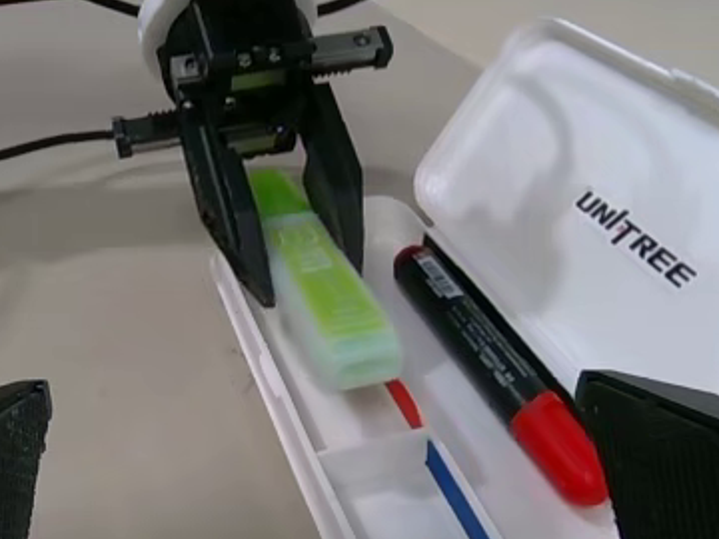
> Could you figure out which of point [32, 412] and point [40, 252] is farther away? Return JSON.
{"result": "point [40, 252]"}
> Could you figure out which of point [302, 346] and point [516, 512] is farther away? Return JSON.
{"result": "point [302, 346]"}
> Could you figure out which of point [438, 338] and point [706, 272] is farther away? Return JSON.
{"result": "point [438, 338]"}
> How much distance lies between point [40, 252] and point [706, 272], point to point in cm? Roughly is fine. Return JSON.
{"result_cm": 26}
> Can you tell how far point [464, 416] is from the camera in cm? Roughly is fine. Return JSON.
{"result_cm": 25}
> I need the actual distance from point [438, 338] to point [516, 512], not the on-screen one. Report lengths in cm. Roughly is fine. Return JSON.
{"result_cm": 8}
